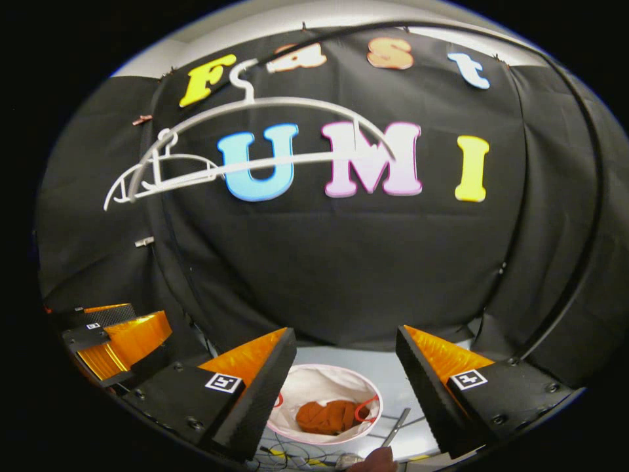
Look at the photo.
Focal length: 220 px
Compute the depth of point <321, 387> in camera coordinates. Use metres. 0.507
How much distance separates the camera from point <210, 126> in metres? 0.679
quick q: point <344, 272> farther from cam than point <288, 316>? No.
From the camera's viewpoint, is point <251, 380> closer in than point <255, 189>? Yes.
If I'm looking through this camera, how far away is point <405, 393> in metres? 0.591
